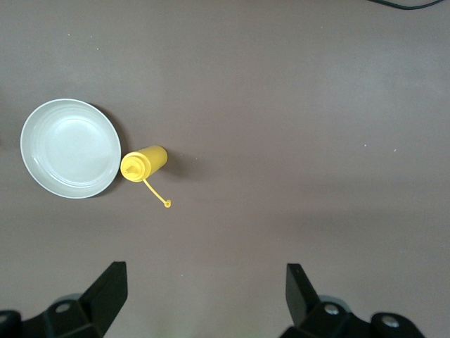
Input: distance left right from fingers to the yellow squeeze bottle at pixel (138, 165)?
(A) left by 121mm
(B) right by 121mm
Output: (A)
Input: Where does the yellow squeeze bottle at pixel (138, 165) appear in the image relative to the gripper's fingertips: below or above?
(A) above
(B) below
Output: (A)
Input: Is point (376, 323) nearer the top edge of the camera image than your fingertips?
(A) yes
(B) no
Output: (B)
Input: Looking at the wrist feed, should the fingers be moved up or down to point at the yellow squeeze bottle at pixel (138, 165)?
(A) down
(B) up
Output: (B)
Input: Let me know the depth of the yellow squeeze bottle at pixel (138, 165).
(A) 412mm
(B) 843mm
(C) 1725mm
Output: (A)
